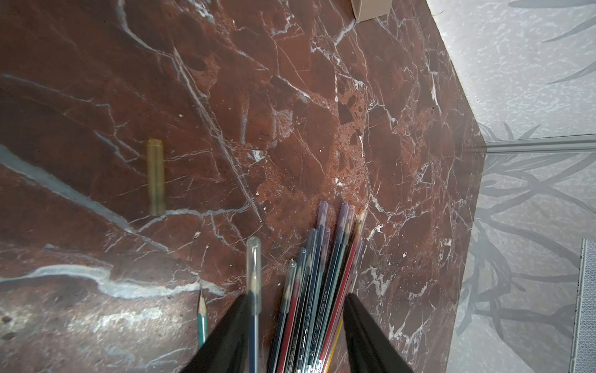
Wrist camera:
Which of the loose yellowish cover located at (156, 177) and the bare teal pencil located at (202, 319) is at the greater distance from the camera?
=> the bare teal pencil
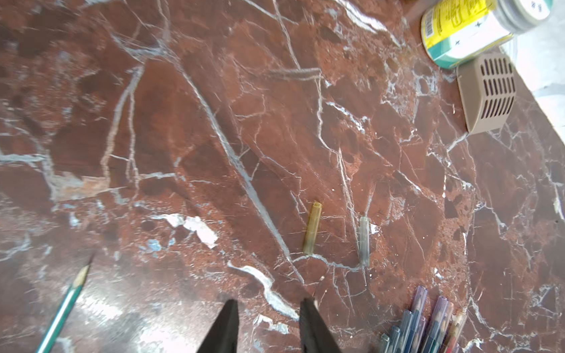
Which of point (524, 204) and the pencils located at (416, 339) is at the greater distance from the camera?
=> point (524, 204)
